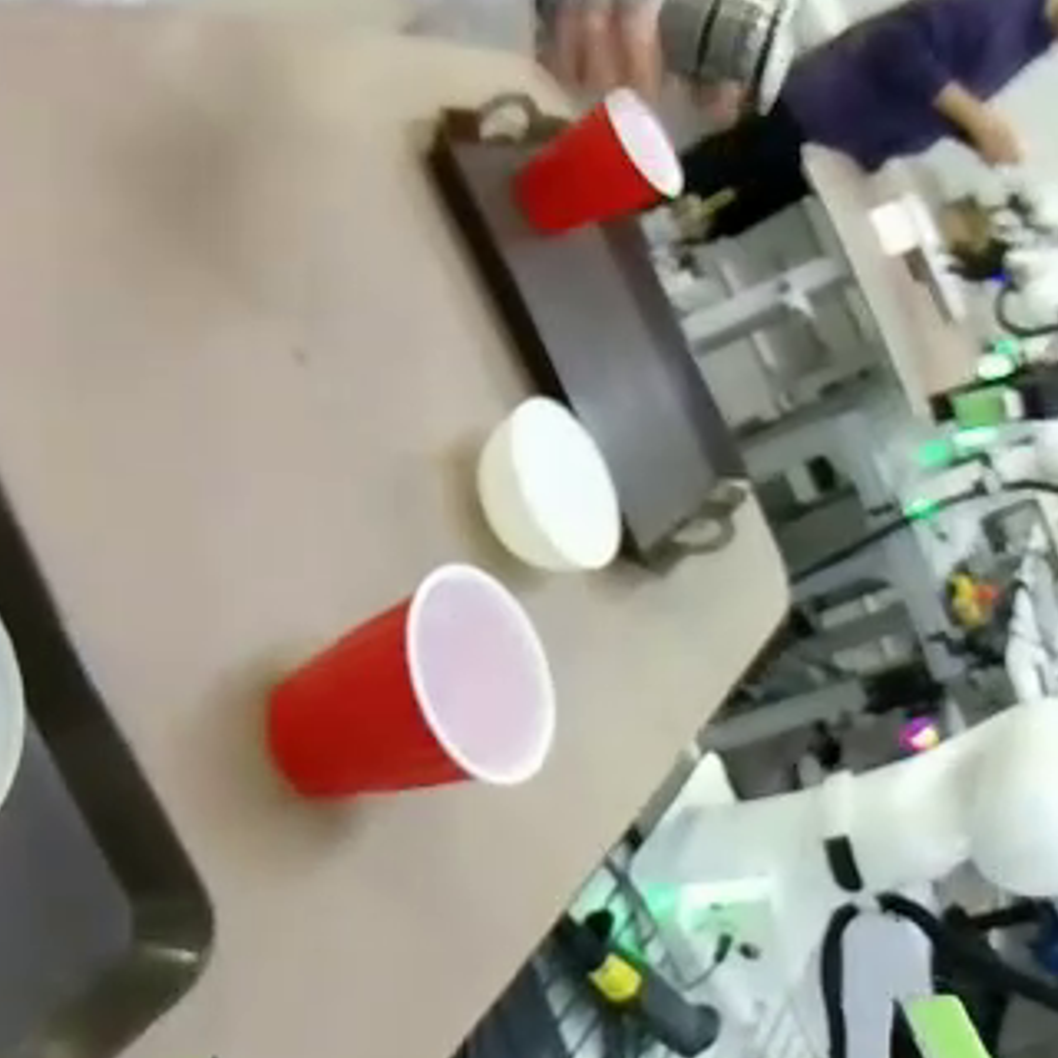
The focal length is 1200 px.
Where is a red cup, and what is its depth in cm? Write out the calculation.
Location: (365, 725)
Edges: (275, 688), (546, 671)
Size in the image = √((546 − 275)² + (688 − 671)²) = 272 px
Real size ≈ 12.5 cm
Distance from the camera = focal length × real size / size in the image = 1200 × 12.5 / 272 = 55.1 cm
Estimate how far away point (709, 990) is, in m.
1.030
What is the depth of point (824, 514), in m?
2.820
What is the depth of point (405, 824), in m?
0.603
